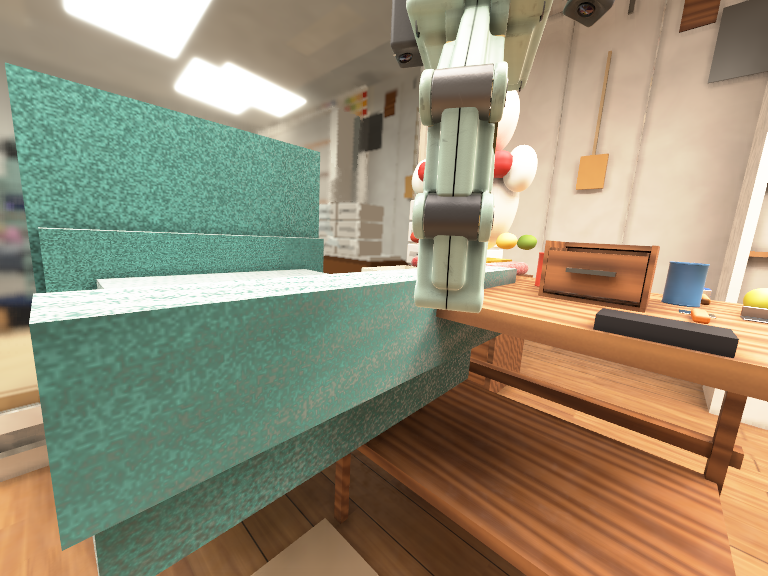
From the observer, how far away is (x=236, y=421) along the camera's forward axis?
1.055 feet

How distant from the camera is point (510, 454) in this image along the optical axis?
79.6cm

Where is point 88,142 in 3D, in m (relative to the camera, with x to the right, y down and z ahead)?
(-0.851, -0.419, 0.884)

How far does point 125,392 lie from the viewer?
24.8 cm

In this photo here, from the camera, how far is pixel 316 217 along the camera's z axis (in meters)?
1.484

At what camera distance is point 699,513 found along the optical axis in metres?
0.648

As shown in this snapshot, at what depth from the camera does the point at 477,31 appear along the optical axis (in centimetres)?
14.7

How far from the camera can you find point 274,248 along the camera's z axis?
1.277m

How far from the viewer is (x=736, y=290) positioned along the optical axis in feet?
5.129

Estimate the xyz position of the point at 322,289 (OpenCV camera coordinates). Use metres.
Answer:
(-0.077, 0.002, 0.385)

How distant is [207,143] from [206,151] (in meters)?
0.028

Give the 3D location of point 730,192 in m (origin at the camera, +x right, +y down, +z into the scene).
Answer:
(2.193, -0.604, 1.943)

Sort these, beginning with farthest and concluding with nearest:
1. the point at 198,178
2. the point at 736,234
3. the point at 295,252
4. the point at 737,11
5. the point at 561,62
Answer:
the point at 561,62 > the point at 737,11 > the point at 736,234 > the point at 295,252 > the point at 198,178

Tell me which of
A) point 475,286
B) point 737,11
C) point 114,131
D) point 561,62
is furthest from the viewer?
point 561,62

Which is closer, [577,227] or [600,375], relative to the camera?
[600,375]

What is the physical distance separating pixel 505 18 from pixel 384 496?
1195mm

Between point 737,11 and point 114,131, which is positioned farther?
point 737,11

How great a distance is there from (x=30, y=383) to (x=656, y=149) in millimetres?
3499

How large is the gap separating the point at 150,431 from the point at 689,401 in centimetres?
255.1

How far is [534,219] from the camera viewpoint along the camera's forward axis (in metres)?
2.733

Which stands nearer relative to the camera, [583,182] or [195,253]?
[195,253]

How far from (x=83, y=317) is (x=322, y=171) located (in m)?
1.555

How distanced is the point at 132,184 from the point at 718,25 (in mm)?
3306
